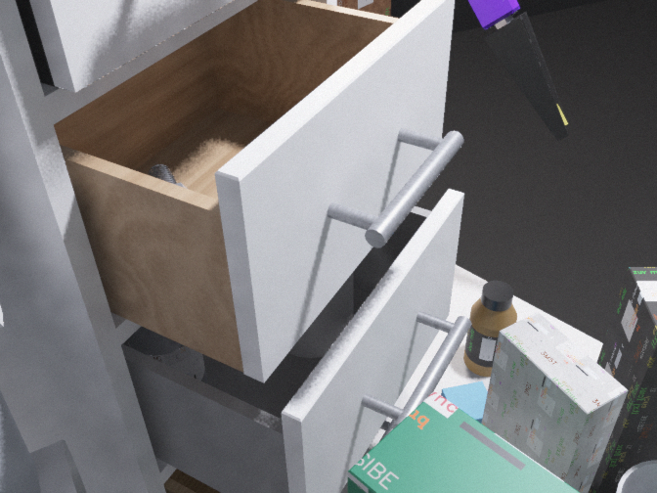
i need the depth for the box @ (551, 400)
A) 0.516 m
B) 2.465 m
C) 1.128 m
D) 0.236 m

A

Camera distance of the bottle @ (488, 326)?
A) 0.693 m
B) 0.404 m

A

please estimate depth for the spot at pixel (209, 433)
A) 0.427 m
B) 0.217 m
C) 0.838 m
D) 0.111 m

A

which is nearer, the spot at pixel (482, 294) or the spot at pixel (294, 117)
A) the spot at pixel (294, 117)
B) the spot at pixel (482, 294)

A

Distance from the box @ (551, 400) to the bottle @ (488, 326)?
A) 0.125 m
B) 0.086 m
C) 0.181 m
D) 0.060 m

C

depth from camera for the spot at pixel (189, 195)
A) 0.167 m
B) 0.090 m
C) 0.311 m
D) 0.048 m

C

